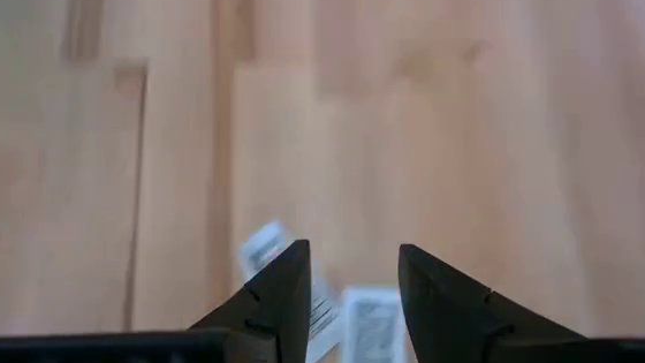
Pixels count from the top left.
Operator: How far away does point x=449, y=126 sit from the point where this was shot (centimeters)? Return JSON.
Robot: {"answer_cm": 20.5}
Operator: More than 40 cm between the camera and point x=233, y=178? Return JSON.
Robot: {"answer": false}
Operator: Could you estimate how far point x=120, y=167 is from the camera (centimeters)? Return JSON.
Robot: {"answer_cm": 18.2}
Operator: Compare point x=290, y=263 with point x=323, y=134: which one is closer to the camera? Return JSON.
Robot: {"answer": "point x=290, y=263"}
Operator: Could you tell me how far apart point x=235, y=58 and point x=120, y=167 really are (centimeters)? Return JSON.
Robot: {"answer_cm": 8.2}
Operator: how far point x=91, y=84 from point x=323, y=134
(in centimeters) Return JSON.
Robot: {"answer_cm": 12.1}
Operator: Depth to point x=91, y=84, please. (in centimeters) Return JSON.
Robot: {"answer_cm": 19.2}
Operator: Quick one: depth of point x=235, y=58 (centimeters)? Return JSON.
Robot: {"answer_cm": 20.3}
